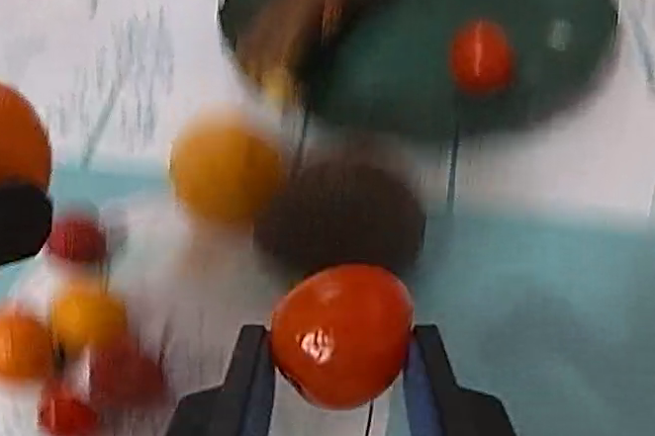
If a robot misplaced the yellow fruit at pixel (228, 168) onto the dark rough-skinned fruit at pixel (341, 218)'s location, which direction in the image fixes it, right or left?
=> left
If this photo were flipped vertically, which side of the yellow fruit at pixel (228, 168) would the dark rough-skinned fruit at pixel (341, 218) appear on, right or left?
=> right
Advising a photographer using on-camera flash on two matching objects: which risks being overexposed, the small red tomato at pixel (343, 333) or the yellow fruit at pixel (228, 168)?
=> the small red tomato
